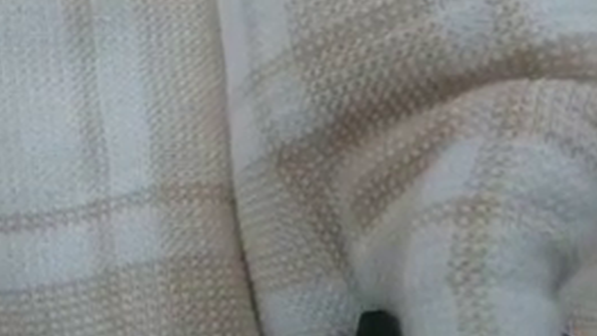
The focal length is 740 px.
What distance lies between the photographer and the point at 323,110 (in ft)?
0.350

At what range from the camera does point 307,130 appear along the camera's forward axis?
0.352ft

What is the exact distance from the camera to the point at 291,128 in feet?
0.354

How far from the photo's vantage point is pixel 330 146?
107 millimetres

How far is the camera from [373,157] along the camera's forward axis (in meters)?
0.105
